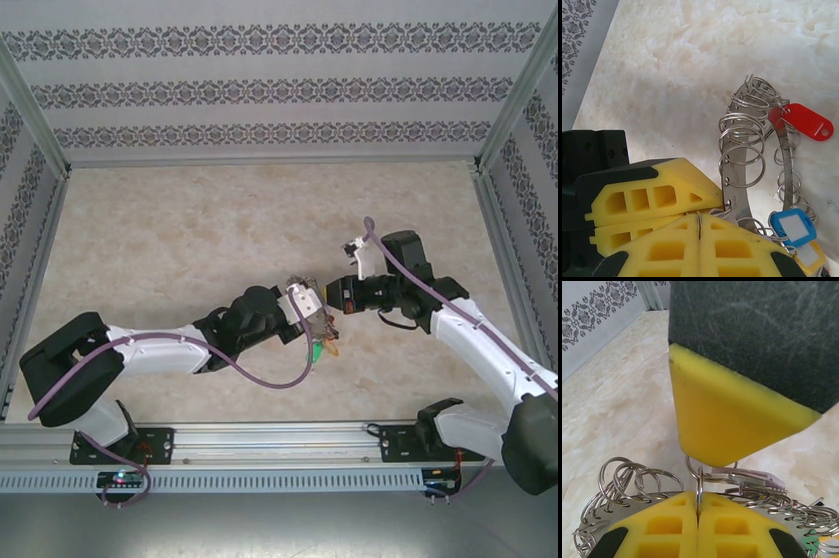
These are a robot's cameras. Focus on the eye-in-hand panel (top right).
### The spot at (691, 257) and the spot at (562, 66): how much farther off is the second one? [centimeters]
roughly 58.1 cm

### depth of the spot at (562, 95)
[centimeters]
roughly 66.7 cm

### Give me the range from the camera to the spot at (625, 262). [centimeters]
roughly 5.8 cm

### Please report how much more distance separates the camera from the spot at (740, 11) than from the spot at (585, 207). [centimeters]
roughly 21.1 cm

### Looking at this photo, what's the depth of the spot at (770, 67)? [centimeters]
roughly 26.8 cm

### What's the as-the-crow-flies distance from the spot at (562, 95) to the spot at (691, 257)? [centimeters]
roughly 74.8 cm

